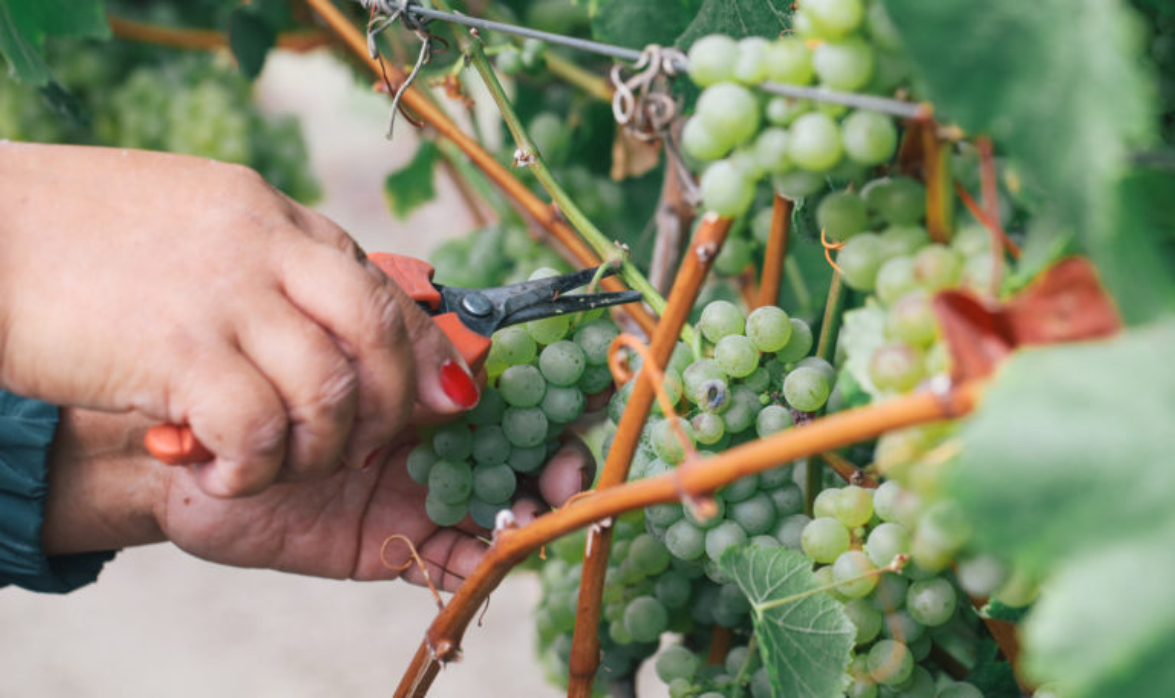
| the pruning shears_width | 0.042 meters |
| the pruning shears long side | 0.164 meters |
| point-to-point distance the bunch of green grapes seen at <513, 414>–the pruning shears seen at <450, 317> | 0.039 meters |
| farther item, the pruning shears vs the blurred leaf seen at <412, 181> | the blurred leaf |
